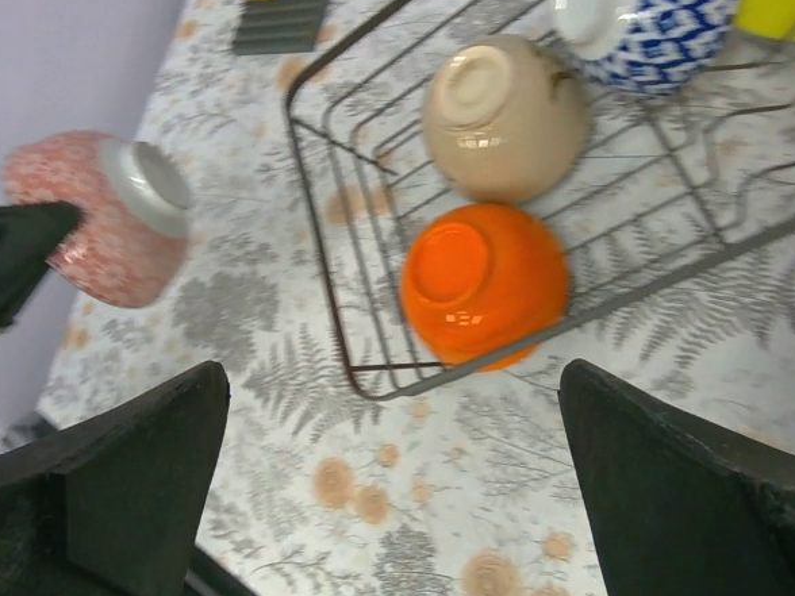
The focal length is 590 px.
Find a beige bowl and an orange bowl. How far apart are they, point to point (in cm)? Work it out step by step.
Beige bowl: pixel (503, 103), depth ≈ 35.8 cm
Orange bowl: pixel (484, 292), depth ≈ 34.8 cm
Difference in the image plane ≈ 11.7 cm
Depth difference = 35.8 − 34.8 = 1.0 cm
Straight-line distance = √(difference in the image plane² + depth difference²) = √(11.7² + 1.0²) = 11.7 cm
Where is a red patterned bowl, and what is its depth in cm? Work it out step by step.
Position in the image: (98, 170)
Edge pixels: (62, 133), (160, 293)
Span in pixels = √((160 − 62)² + (293 − 133)²) = 188 px
True span ≈ 10.2 cm
Distance from the camera = focal length × true span / span in pixels = 590 × 10.2 / 188 = 32.0 cm
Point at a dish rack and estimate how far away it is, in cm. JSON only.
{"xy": [679, 195], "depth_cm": 37.3}
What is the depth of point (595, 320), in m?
0.39
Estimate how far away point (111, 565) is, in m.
0.09
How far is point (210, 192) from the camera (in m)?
0.64
